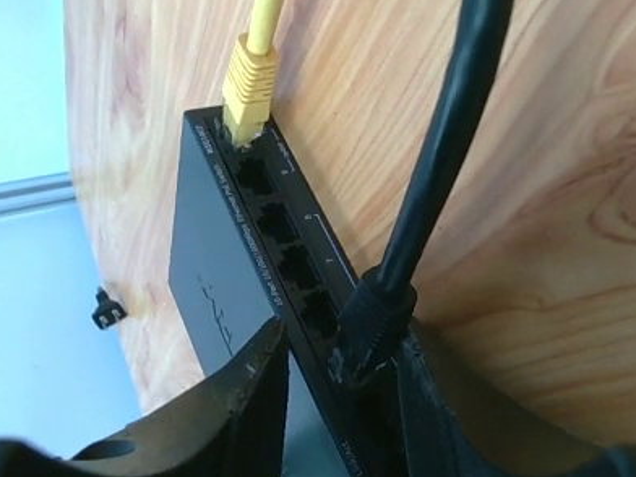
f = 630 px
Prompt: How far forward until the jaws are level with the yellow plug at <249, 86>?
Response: 2.0 in

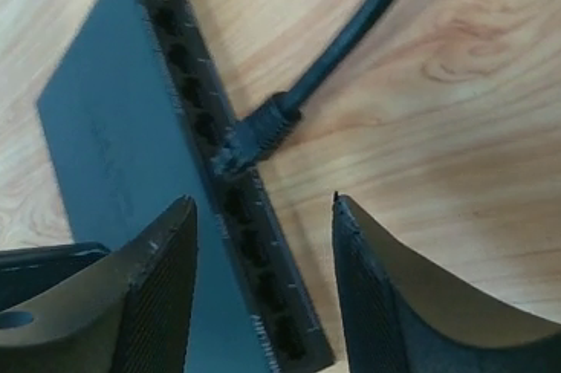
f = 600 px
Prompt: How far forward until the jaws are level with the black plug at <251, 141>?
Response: 1.3 in

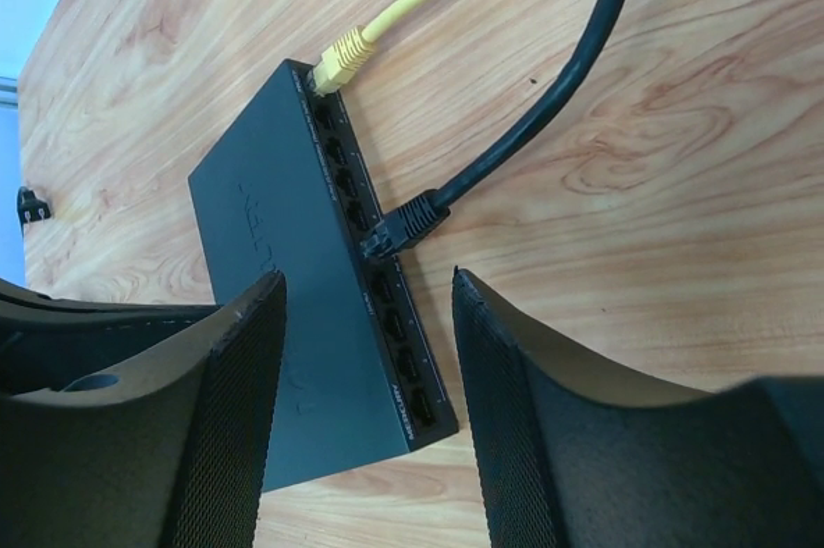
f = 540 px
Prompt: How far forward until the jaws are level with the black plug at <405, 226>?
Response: 1.4 in

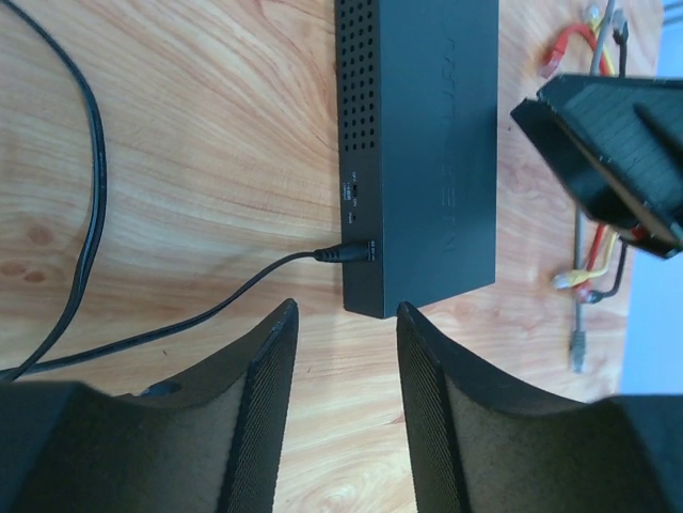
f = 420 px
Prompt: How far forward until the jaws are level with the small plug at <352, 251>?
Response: 1.3 in

